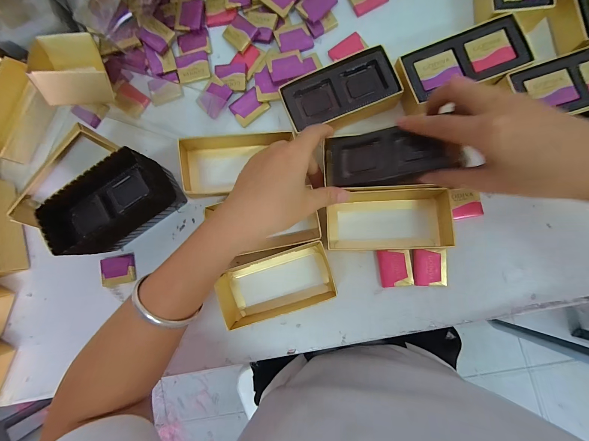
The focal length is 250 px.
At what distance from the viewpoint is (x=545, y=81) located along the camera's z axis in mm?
238

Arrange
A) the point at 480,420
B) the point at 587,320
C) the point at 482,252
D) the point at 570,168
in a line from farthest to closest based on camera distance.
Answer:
the point at 587,320, the point at 482,252, the point at 480,420, the point at 570,168

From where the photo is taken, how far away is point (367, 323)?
0.265 metres

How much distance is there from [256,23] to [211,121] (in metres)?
0.124

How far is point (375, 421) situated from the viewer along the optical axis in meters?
0.222

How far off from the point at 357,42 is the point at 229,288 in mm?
313

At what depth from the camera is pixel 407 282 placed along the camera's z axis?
0.852ft

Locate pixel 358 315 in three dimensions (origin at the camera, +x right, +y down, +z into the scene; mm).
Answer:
(67, 101, 268)

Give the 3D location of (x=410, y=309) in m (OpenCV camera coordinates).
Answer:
(0.121, 0.093, 0.265)

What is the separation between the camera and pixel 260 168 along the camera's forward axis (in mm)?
210

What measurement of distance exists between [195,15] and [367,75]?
0.223 meters

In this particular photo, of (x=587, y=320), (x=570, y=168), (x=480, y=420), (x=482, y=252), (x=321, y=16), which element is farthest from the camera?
(x=587, y=320)

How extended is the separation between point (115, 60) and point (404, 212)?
1.308ft

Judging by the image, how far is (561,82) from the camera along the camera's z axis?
9.28 inches

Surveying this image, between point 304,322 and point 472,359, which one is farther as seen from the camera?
point 472,359

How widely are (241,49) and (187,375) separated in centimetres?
123.1

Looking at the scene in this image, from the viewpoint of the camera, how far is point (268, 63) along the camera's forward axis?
0.926 ft

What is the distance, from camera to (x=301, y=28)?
295 mm

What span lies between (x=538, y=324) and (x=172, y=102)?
1.344 meters

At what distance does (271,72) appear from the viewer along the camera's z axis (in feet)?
0.928

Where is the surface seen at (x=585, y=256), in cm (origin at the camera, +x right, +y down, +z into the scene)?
(28.5, 3.6, 24.8)

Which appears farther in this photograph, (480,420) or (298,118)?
(298,118)
